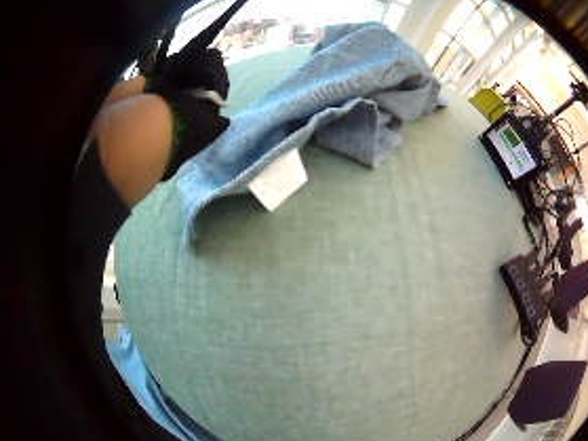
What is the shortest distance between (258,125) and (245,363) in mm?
189

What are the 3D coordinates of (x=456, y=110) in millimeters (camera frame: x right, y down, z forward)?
(329, -262, 208)

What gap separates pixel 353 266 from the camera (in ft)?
0.406

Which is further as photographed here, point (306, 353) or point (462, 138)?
point (462, 138)

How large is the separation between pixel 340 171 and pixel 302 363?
0.560 ft

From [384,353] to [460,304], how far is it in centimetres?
8.5

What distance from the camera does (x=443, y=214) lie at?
12.6 cm

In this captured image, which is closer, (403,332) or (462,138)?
(403,332)

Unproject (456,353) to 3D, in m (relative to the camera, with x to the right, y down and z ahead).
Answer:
(0.134, 0.119, 0.070)

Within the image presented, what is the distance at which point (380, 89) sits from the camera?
0.375 ft

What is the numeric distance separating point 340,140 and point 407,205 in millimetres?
89

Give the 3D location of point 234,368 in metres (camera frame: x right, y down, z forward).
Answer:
(-0.060, 0.119, 0.106)

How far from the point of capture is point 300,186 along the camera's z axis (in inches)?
6.29

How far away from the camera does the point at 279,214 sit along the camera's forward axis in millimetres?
152

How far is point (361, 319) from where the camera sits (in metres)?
0.106

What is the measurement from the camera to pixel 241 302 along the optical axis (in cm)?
12.8

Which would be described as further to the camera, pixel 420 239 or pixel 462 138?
pixel 462 138

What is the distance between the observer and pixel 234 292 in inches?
5.18

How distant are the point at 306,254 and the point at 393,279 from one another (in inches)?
2.83

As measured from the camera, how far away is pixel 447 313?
0.296 feet
